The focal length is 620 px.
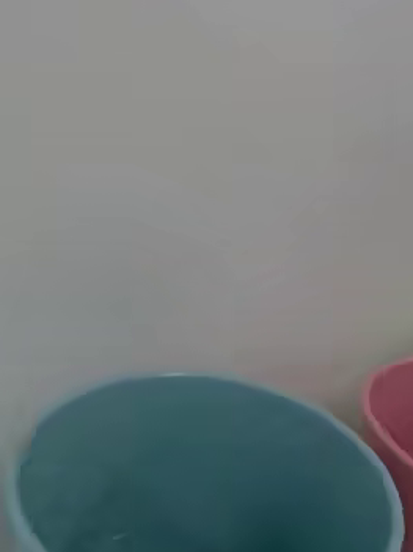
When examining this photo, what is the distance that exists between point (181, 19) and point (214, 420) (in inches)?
8.37

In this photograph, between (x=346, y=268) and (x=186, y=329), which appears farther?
(x=346, y=268)

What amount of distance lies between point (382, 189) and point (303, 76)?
103 mm

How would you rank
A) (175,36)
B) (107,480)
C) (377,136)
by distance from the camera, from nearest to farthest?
(175,36)
(107,480)
(377,136)

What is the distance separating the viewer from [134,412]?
13.16 inches

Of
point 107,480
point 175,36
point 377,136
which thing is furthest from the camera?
point 377,136

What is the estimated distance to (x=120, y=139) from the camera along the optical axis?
30.6 centimetres

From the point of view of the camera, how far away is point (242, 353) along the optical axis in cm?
39.7

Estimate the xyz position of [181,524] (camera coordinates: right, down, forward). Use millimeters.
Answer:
(-15, 147, 367)

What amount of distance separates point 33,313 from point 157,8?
16.2cm

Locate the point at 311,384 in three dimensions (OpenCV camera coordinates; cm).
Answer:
(7.5, 7.7, 44.3)

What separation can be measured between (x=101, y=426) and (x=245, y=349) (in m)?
0.11

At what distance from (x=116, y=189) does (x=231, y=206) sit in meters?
0.07

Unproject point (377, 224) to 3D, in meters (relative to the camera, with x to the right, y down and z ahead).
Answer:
(0.116, -0.035, 0.418)

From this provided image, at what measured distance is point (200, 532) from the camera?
369 millimetres

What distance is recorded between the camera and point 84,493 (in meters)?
0.33

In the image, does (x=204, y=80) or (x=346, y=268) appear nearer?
(x=204, y=80)

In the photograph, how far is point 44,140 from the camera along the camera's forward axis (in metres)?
0.29

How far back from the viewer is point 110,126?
0.988 ft

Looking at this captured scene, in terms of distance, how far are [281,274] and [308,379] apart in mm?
92

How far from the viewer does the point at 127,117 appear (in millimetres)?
304

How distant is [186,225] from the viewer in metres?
0.34

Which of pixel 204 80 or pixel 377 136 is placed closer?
pixel 204 80
